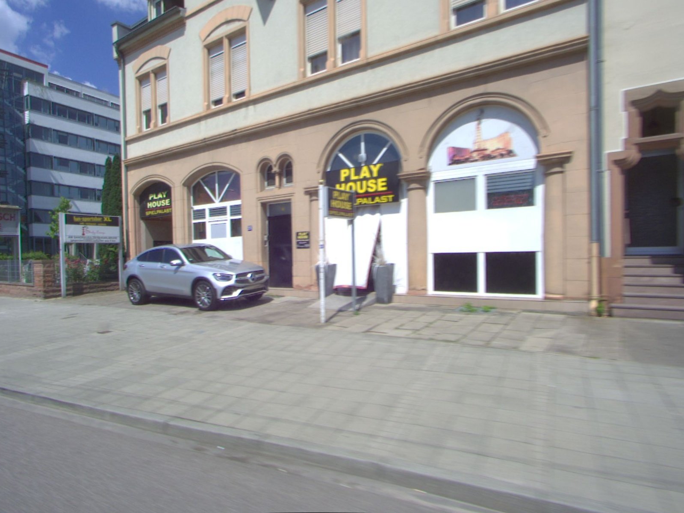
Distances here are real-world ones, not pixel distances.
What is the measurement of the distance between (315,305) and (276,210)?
3.88m

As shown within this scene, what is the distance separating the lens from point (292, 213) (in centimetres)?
1185

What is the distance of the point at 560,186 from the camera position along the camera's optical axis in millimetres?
8366

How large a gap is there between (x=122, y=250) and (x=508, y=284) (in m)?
13.9

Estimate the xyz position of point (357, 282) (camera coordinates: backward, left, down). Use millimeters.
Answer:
(-10149, -361, 600)

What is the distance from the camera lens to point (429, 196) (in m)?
9.92

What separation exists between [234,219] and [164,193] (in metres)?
3.77

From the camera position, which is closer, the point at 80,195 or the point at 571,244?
the point at 571,244

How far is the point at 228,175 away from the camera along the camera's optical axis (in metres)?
13.8

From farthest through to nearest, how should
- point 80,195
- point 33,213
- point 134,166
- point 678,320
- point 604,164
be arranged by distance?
1. point 80,195
2. point 33,213
3. point 134,166
4. point 604,164
5. point 678,320

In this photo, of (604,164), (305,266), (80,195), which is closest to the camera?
(604,164)

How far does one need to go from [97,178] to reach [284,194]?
5095 centimetres

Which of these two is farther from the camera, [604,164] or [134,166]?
[134,166]

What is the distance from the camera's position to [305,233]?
38.1 ft

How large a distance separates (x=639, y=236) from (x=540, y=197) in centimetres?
241

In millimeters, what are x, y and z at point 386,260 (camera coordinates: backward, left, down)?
(-9987, -1030, 91)

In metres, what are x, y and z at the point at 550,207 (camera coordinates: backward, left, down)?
(-8.47, -4.04, -0.91)

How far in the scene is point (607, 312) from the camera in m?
7.89

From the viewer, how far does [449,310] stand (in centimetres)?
887

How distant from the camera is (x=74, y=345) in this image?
666 centimetres

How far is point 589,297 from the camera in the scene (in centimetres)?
812

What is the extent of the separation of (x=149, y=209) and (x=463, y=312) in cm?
1277
